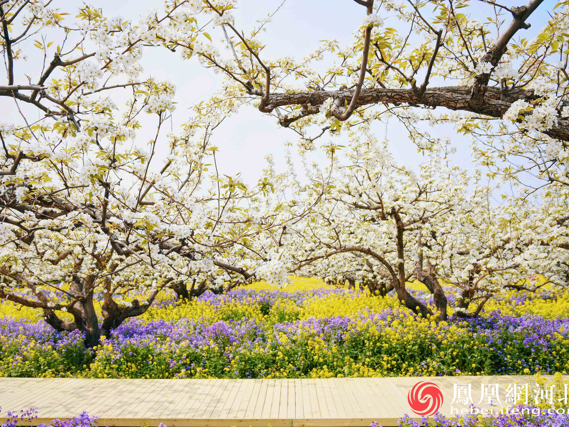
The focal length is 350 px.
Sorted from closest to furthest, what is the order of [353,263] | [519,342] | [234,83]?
[234,83], [519,342], [353,263]

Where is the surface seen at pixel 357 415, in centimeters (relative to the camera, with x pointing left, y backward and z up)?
(-91, -443, -253)

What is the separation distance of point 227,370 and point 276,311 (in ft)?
15.0

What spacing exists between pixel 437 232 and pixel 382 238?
5.42 ft

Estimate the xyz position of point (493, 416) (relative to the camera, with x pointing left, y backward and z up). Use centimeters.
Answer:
(-233, -399, -226)

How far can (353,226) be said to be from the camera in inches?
353

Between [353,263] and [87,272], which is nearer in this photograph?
[87,272]

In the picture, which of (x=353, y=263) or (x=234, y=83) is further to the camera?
(x=353, y=263)

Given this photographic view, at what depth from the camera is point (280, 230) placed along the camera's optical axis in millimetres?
7469

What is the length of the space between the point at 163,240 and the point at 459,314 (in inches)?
311

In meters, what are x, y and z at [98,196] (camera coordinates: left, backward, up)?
(1.99, -3.73, 0.18)

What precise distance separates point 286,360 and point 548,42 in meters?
6.00

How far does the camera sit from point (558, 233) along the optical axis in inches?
294

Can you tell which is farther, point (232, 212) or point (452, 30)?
point (232, 212)

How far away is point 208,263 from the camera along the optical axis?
308 cm

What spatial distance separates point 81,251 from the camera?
725cm

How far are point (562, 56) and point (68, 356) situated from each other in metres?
9.14

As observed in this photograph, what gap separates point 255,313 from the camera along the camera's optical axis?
11.0m

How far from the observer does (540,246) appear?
828cm

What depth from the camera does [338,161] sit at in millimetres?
8160

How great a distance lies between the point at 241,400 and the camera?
16.4ft

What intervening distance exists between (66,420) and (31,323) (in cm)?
735

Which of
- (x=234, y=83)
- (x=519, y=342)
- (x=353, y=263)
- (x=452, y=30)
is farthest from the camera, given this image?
(x=353, y=263)
